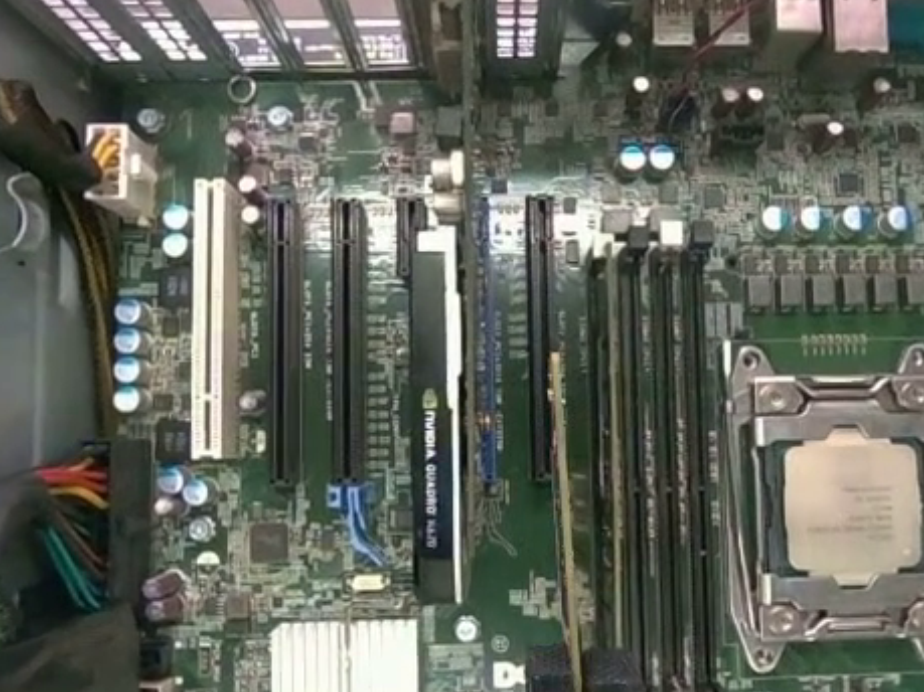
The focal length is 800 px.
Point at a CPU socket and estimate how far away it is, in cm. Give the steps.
Pixel: (848, 503)
Endpoints: (842, 375), (851, 638)
Apparent size = sqrt((851 - 842)**2 + (638 - 375)**2) = 263 px
True size ~ 8.3 cm
Distance = focal length * true size / apparent size = 800 * 8.3 / 263 = 25.2 cm
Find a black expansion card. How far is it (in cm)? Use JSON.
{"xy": [435, 425], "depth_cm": 18.5}
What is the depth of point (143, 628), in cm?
24.4
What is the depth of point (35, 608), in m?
0.200
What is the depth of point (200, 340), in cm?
23.8
